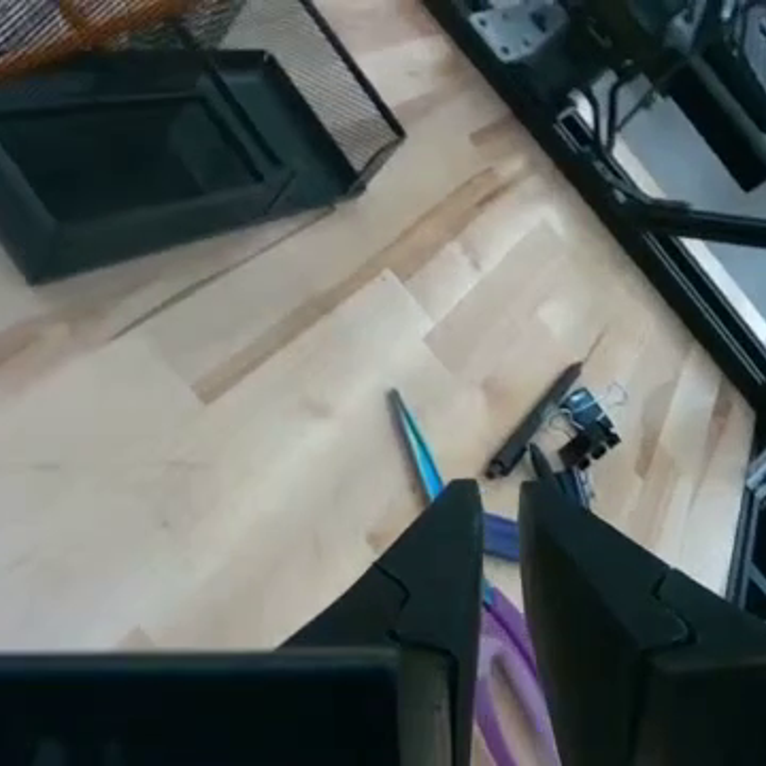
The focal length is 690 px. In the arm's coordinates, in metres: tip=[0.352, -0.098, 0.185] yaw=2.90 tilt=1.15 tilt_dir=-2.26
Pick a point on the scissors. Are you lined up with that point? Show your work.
Scissors: pixel (503, 647)
Spot straight below the gripper: (83, 687)
Offset right in the image ≈ 0.169 m
Offset up in the image ≈ 0.038 m
Image right, in the arm's axes = (cos(yaw), sin(yaw)) = (cos(2.90), sin(2.90)) = (-0.971, 0.239)
Image up, in the arm's axes = (-sin(yaw), cos(yaw)) = (-0.239, -0.971)
Move = offset right × image right + offset up × image up = 0.169 × (-0.971, 0.239) + 0.038 × (-0.239, -0.971) = (-0.173, 0.003) m
New position = tip + move = (0.352, -0.098) + (-0.173, 0.003) = (0.179, -0.095) m
Distance to move = √((-0.173)² + 0.003²) = 0.173 m
Lined up (within 0.02 m)? 0.173 ≥ 0.02, so no
